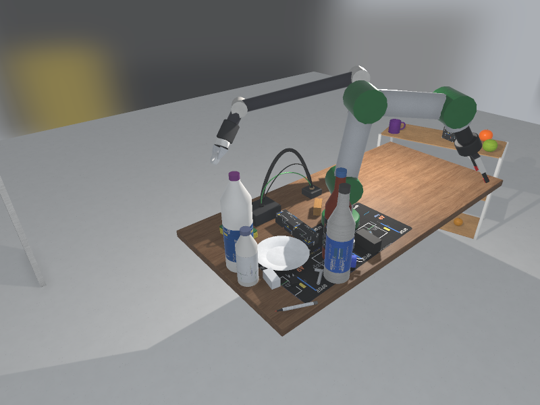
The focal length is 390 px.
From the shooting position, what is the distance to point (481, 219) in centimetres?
258.9

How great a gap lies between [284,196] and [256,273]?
51.2 cm

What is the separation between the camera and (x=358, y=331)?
79.87 inches

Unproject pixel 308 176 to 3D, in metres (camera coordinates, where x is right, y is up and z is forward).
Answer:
(0.151, 0.101, 1.512)

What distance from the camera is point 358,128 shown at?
1.165 meters

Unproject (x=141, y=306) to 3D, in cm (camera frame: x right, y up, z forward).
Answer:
(-73.1, -58.9, 220.4)

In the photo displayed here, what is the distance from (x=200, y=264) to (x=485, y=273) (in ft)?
5.864

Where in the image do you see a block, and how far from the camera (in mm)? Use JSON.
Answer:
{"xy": [317, 206], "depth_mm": 1413}

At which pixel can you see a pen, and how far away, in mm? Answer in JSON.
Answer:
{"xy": [298, 306], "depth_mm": 1035}

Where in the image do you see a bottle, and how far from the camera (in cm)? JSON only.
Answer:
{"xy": [235, 216], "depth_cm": 105.8}

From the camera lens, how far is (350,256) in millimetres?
1084

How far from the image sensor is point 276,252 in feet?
4.065

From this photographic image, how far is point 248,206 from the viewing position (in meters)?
1.063

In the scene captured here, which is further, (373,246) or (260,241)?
(260,241)

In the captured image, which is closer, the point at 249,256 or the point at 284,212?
the point at 249,256

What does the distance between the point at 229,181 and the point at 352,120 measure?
42.2cm

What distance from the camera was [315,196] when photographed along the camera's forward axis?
1.535 metres

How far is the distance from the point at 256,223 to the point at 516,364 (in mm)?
1489

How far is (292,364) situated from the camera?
6.111 feet

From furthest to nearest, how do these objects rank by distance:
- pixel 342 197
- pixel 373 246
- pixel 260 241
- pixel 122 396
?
pixel 122 396 → pixel 260 241 → pixel 373 246 → pixel 342 197
